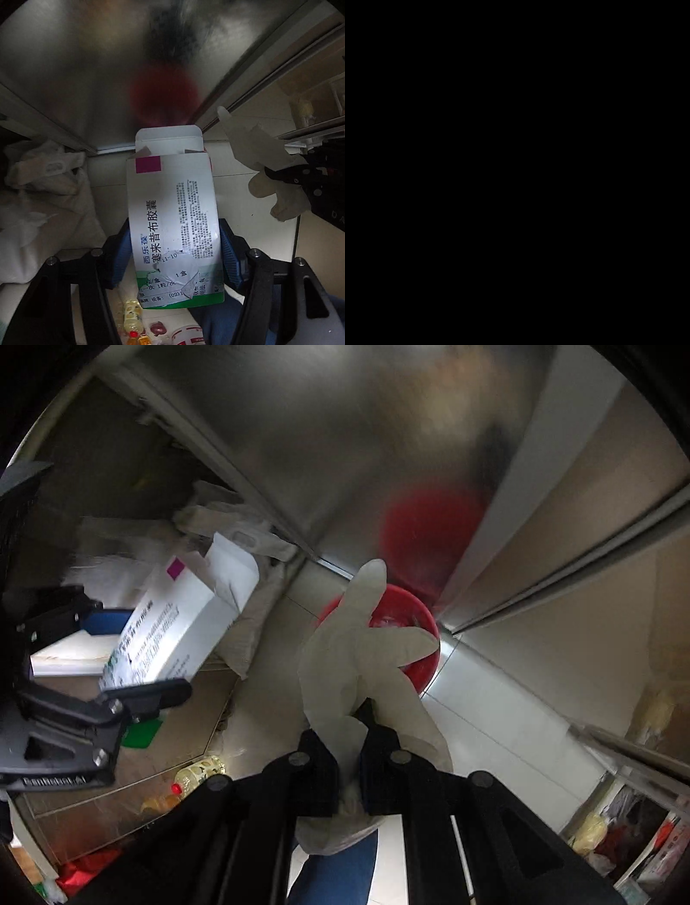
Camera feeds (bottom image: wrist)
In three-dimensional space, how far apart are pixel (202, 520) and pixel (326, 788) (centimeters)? 45.9cm
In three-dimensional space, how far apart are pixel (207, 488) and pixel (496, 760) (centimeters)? 92.5cm
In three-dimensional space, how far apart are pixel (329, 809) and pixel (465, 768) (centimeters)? 70.8cm
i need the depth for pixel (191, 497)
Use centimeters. 35.4cm
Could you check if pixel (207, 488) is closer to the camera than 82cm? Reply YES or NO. YES
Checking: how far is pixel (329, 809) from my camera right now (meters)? 0.066m
